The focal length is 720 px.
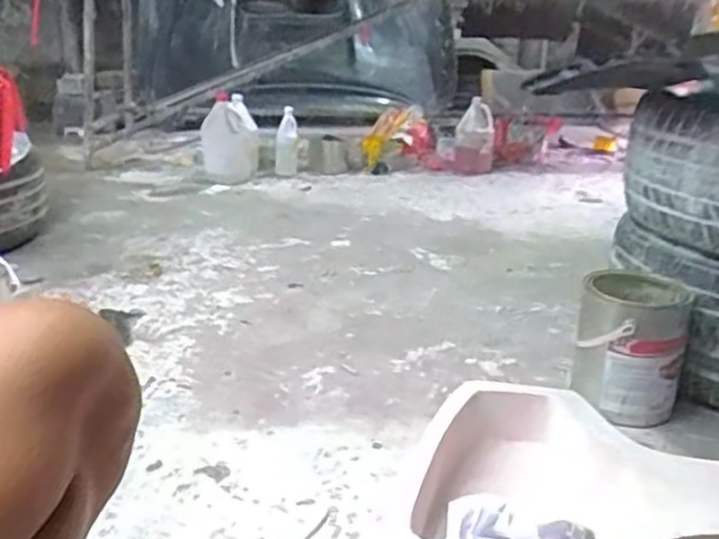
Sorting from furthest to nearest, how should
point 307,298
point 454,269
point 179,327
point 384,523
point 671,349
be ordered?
point 454,269
point 307,298
point 179,327
point 671,349
point 384,523

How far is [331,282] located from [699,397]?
2.835ft

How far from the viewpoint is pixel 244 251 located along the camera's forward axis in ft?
6.423

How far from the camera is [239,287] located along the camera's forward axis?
5.574ft

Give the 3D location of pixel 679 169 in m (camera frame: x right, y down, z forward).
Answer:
(0.531, -0.166, 1.196)

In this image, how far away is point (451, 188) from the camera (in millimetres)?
2733

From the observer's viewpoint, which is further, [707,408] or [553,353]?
[553,353]

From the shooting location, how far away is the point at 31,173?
1927 mm

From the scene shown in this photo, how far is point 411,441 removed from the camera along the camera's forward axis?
1.083 meters

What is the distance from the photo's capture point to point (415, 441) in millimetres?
1080

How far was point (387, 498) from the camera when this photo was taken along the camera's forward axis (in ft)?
3.115

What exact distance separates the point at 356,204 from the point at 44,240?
101.2 centimetres

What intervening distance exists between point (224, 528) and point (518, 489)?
0.378 meters

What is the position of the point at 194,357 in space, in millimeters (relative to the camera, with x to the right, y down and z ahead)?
(-304, 163, 1329)

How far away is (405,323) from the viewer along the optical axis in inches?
60.12

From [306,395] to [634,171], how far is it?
714 mm

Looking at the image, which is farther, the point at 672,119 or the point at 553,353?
the point at 553,353

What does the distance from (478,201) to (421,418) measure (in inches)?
62.15

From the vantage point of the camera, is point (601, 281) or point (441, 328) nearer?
point (601, 281)

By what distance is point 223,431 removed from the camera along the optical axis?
3.608ft

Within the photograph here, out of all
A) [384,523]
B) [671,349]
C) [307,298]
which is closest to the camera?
[384,523]

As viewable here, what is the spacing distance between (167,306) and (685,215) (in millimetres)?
1035

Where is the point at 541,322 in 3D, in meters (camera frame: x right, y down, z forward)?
(0.397, 0.115, 1.576)
